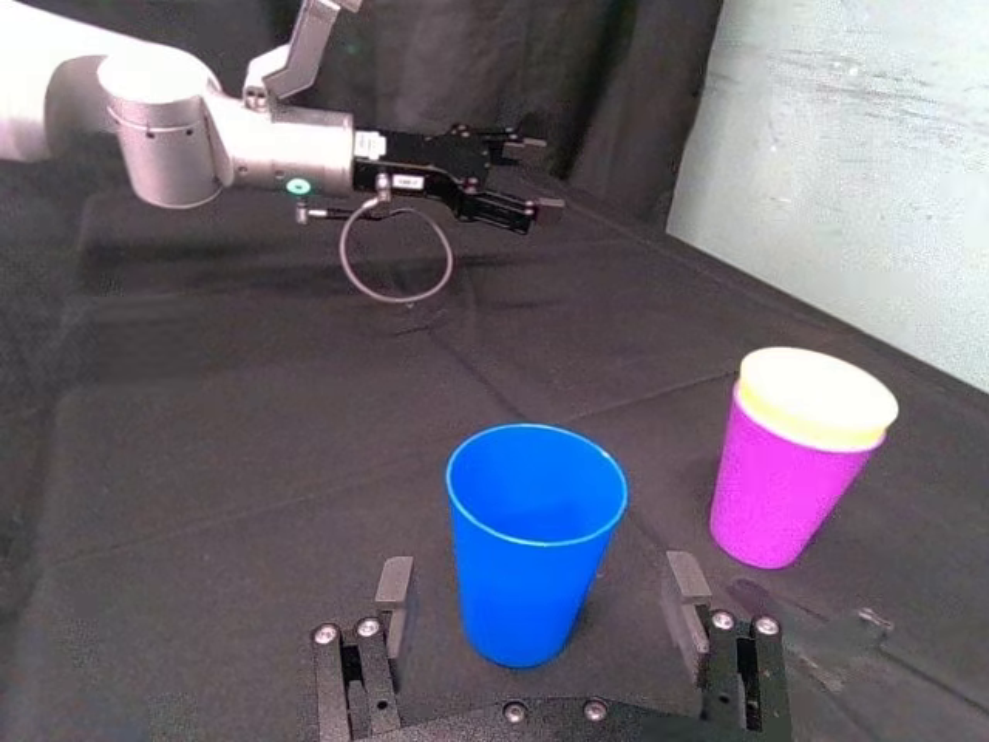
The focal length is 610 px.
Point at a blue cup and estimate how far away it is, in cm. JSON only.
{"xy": [536, 493], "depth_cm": 25.5}
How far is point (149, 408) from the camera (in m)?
0.362
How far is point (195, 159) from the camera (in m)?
0.388
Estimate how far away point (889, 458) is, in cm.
37.6
